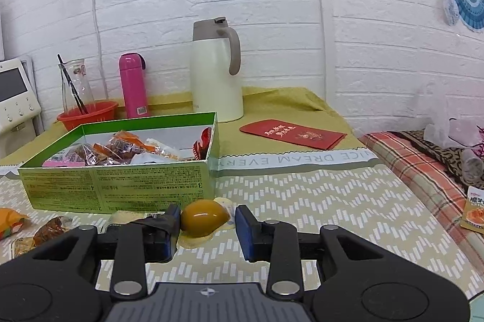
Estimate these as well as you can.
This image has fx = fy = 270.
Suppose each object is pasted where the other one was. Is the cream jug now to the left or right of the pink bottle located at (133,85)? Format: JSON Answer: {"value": "left"}
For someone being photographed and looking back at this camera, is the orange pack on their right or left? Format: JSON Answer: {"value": "right"}
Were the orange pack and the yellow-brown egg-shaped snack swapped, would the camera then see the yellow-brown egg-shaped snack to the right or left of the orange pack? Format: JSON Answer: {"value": "left"}
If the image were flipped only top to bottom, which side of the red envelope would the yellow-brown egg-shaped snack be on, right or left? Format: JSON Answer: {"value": "left"}
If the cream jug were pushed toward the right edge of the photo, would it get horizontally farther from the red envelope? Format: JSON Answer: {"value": "no"}
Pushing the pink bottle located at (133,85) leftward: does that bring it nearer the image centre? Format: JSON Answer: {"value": "no"}
